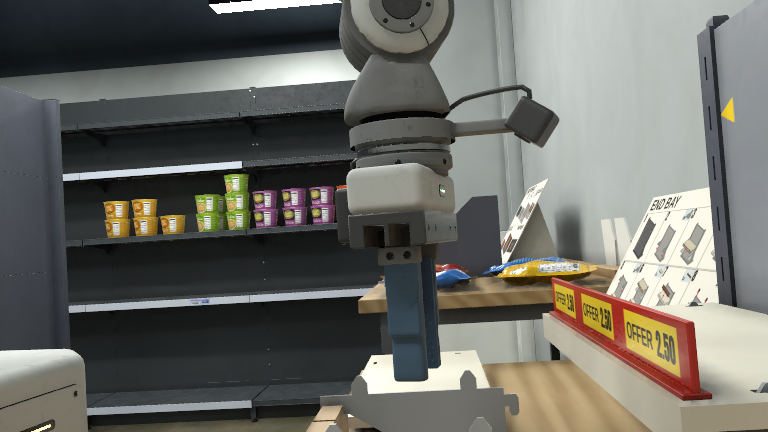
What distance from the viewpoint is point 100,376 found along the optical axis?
4056 millimetres

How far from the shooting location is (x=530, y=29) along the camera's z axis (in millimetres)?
2771

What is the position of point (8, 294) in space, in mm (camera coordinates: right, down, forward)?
(-1341, 280, 2366)

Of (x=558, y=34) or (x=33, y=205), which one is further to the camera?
(x=33, y=205)

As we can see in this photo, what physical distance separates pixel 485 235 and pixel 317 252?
2.491m

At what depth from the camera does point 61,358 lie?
1.719ft

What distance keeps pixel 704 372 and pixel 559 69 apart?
200.9 cm

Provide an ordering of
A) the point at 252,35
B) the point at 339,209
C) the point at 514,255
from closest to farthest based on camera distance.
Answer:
the point at 339,209
the point at 514,255
the point at 252,35

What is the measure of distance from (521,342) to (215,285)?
6.166 feet

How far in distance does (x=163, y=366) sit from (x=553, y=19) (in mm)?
3046

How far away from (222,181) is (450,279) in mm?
3047

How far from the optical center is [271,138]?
4030 mm

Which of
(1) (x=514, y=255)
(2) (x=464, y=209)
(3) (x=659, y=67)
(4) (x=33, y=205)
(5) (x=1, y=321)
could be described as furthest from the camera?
(4) (x=33, y=205)

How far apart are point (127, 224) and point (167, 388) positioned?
3.380ft

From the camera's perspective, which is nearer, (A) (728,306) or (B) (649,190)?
(A) (728,306)

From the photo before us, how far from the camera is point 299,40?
19.667ft

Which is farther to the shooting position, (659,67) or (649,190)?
(649,190)

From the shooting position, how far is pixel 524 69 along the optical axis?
9.850 feet

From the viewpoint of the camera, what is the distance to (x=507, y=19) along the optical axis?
329.1 centimetres

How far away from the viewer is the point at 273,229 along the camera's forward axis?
3.698 m

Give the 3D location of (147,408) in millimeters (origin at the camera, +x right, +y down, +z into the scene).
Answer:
(-1298, 1056, 3636)

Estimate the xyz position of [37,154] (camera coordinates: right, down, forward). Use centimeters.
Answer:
(-135.9, -24.1, 259.9)

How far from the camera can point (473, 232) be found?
5.210ft
